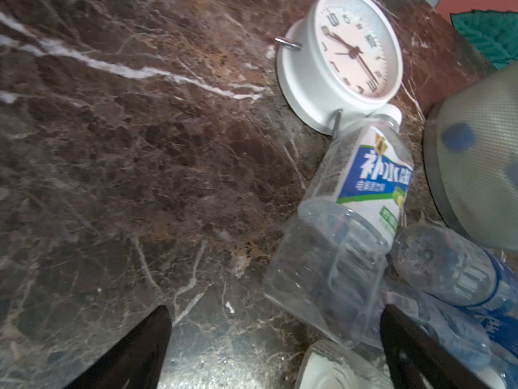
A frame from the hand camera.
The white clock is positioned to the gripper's right.
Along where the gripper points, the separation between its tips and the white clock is fifteen centimetres.
